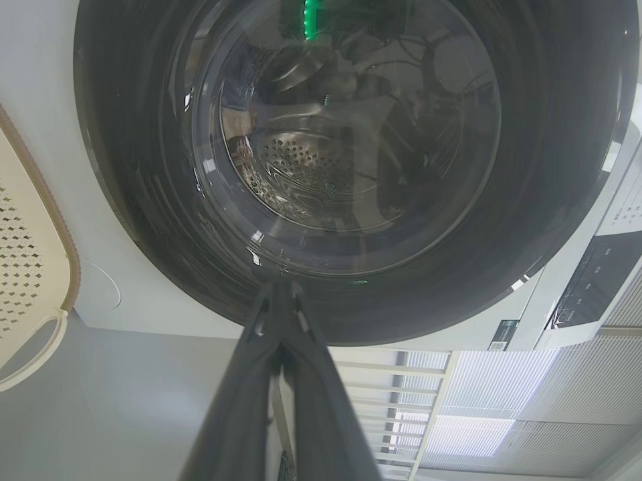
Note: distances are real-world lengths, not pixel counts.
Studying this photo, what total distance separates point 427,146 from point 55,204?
418 millimetres

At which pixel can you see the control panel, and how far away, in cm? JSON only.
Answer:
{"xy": [598, 274], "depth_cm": 38.2}

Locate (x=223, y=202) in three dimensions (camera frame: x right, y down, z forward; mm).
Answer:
(-110, -42, 359)

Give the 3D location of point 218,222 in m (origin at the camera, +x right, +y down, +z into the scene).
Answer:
(-0.115, -0.019, 0.357)

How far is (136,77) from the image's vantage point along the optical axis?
0.255 meters

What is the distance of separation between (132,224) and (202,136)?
0.123m

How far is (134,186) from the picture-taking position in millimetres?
309

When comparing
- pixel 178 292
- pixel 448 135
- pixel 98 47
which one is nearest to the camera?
pixel 98 47

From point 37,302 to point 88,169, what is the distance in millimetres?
173

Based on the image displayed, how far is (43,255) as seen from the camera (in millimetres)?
357

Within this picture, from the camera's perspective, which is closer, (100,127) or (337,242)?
(100,127)

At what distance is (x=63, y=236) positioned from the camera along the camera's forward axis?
1.166 ft

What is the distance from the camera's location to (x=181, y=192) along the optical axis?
0.323 meters

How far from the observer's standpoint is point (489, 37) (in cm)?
26.0

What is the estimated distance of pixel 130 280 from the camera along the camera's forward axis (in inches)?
17.30

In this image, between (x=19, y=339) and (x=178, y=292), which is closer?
(x=19, y=339)

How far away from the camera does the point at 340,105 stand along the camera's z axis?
322 mm

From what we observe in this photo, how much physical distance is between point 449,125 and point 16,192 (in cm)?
46.3
